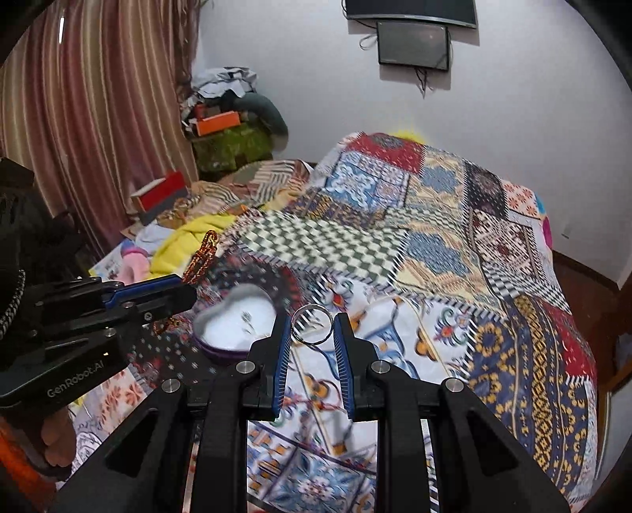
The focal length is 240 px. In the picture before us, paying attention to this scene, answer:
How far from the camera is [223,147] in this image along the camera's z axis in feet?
4.607

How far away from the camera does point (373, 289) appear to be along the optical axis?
0.939 feet

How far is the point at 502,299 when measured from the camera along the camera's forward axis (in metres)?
0.287

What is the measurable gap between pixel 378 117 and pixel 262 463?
1.598m

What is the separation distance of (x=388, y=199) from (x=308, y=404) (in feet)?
1.752

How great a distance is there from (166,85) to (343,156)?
5.289ft

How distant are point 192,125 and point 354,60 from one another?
1.147 meters

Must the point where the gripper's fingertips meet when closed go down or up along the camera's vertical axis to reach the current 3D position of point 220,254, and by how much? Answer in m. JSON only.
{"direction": "up", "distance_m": 0.048}

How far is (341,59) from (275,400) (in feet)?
5.398

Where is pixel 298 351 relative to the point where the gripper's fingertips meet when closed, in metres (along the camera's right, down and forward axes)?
(-0.011, 0.061, 0.124)

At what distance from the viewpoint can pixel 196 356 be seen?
0.796 feet

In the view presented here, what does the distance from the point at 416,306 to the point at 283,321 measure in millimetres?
203

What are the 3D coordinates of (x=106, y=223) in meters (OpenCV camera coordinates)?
(-1.352, -0.257, 1.214)

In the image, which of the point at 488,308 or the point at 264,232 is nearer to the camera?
the point at 488,308

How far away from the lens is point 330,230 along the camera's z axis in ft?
1.305

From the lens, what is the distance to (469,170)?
59.1 cm

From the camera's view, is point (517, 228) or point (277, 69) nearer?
point (517, 228)

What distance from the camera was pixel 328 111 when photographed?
138.2cm

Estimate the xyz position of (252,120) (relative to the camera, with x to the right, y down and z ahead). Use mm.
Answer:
(-378, -955, 1430)

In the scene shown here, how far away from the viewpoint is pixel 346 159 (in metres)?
0.647

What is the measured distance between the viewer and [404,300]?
270 millimetres

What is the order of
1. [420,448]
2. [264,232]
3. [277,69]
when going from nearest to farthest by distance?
[420,448]
[264,232]
[277,69]

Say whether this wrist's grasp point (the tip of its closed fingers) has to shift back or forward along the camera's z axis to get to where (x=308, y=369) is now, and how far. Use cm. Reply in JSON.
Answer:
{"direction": "forward", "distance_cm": 10.7}

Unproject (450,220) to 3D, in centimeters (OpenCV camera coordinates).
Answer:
(32.8, -9.3, 48.9)

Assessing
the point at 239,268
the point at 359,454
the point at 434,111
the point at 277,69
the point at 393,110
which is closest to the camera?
the point at 359,454

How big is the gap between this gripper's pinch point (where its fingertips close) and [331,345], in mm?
143
